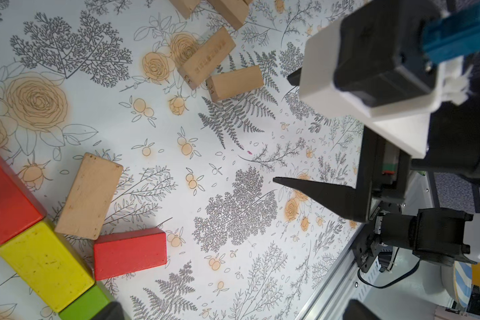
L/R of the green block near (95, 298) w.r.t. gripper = left
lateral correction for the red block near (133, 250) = 3.2 inches to the left
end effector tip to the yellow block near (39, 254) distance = 5.9 inches
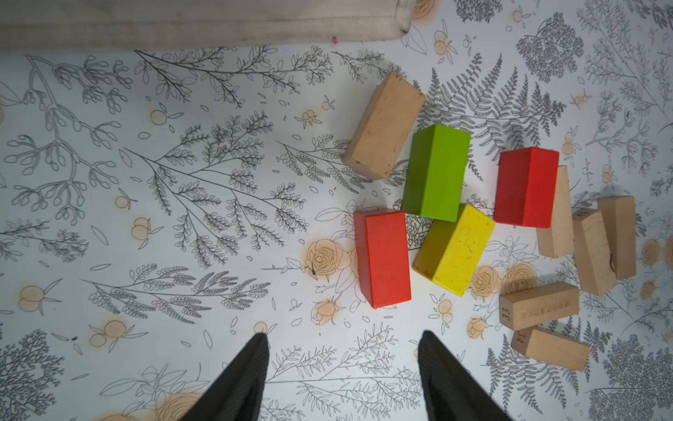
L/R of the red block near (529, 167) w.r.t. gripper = right
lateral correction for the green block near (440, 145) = 2.7 inches to the right
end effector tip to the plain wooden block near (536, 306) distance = 8.3 inches
